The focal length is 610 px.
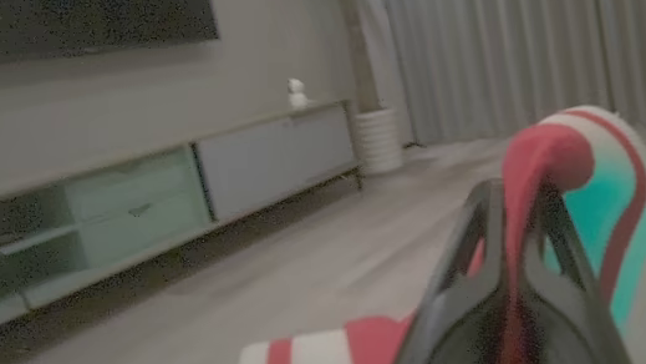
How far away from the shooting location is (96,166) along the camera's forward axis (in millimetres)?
2227

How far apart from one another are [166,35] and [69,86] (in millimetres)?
431

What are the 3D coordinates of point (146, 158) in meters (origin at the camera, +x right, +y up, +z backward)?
(-0.582, 0.084, -2.368)

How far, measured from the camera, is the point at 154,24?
2.720 meters

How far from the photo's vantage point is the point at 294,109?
9.660 feet

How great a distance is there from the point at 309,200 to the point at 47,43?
140.1 centimetres

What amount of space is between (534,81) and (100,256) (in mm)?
2540

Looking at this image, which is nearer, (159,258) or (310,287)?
(310,287)

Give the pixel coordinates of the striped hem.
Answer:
(569, 161)

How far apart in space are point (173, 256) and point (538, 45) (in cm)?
230.0

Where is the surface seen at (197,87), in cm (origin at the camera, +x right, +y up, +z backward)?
(-52.6, 41.5, -293.5)

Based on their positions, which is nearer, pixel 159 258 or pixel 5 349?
pixel 5 349

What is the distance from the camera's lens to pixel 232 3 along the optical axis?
312.1 cm

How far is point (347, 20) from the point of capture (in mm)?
3615

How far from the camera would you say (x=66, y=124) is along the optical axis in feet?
8.259

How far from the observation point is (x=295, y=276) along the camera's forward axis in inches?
86.77

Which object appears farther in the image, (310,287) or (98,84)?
(98,84)

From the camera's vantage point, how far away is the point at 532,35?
3557 mm
